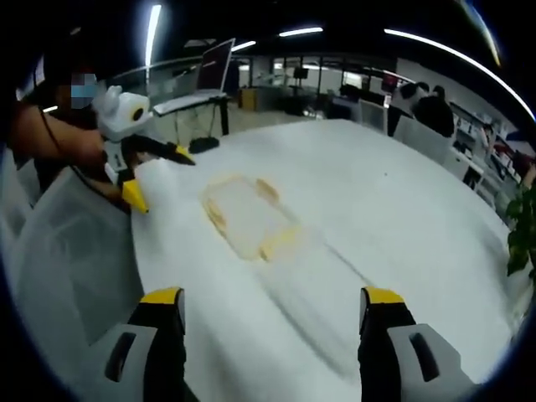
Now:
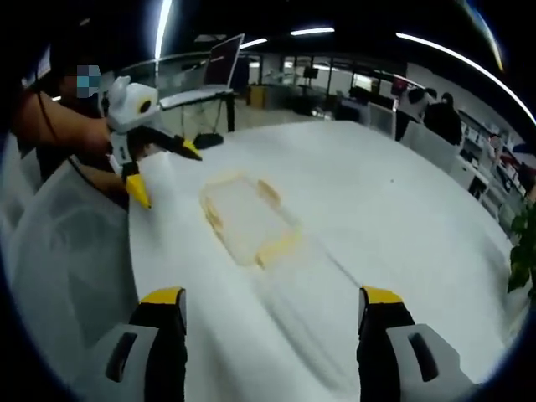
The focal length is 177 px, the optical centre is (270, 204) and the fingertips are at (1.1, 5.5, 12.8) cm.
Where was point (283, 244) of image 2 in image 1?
[284, 237]
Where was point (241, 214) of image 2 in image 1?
[242, 212]
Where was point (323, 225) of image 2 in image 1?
[322, 219]
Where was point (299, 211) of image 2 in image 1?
[297, 207]
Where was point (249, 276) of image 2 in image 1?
[252, 269]
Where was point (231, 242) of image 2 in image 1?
[234, 238]
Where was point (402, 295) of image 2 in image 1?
[402, 293]
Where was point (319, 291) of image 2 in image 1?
[322, 280]
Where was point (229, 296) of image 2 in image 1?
[235, 289]
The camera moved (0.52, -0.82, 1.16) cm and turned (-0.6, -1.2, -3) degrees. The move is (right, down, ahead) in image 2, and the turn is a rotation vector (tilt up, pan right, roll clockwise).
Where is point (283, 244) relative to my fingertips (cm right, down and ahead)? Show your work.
Match in image 1: (284, 237)
Lens distortion: small
With the camera's turn undone = (284, 237) rotated by (0.6, 1.2, 3) degrees = (286, 236)
Shift in y = 236 − 244 = -8 px, too small to triangulate
Estimated depth ≈ 23.7 cm
Right of the camera = (x − centre x) × depth ÷ focal length = (283 − 270) × 23.7 ÷ 177 = 1.7 cm
Down from the camera = (y − centre y) × depth ÷ focal length = (244 − 204) × 23.7 ÷ 177 = 5.4 cm
Offset = (right, down, depth) − fingertips = (1.7, 5.4, 23.7) − (1.1, 5.5, 12.8) = (0.6, -0.1, 10.9) cm
Between the fingers? no
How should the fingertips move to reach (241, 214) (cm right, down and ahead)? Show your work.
Match in image 1: (242, 212)
Lens distortion: small
With the camera's turn undone = (242, 212) rotated by (0.6, 1.2, 3) degrees = (245, 209)
Shift in y = 209 − 214 = -5 px, too small to triangulate
Estimated depth ≈ 27.6 cm
Right of the camera = (x − centre x) × depth ÷ focal length = (241 − 270) × 27.6 ÷ 177 = -4.5 cm
Down from the camera = (y − centre y) × depth ÷ focal length = (214 − 204) × 27.6 ÷ 177 = 1.6 cm
Offset = (right, down, depth) − fingertips = (-4.5, 1.6, 27.6) − (1.1, 5.5, 12.8) = (-5.6, -3.9, 14.8) cm
Between the fingers? no
